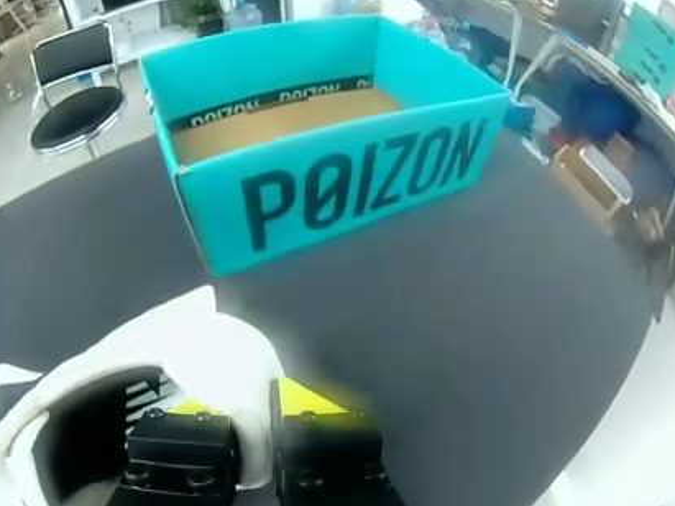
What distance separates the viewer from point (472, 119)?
36.1 cm

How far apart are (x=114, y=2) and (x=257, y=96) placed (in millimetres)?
2308

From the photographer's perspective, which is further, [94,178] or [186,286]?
[94,178]

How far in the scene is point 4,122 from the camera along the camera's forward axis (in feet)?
5.658

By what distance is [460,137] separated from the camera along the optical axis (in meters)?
0.377

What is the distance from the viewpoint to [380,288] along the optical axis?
379mm

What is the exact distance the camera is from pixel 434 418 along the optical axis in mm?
305

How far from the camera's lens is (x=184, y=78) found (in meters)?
0.422

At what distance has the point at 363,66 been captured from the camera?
56.7 centimetres

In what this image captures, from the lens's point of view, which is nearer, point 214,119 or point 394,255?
point 394,255

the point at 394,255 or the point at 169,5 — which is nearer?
the point at 394,255

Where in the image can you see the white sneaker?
(58, 426)

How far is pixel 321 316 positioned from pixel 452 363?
150 millimetres

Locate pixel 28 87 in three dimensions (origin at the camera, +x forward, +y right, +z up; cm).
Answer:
(199.9, -278.3, 161.3)

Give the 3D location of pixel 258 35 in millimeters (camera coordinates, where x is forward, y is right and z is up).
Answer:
(430, -100, 322)

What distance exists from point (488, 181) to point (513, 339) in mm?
253

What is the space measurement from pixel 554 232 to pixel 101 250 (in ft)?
2.121

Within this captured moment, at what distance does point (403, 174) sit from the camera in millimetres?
379
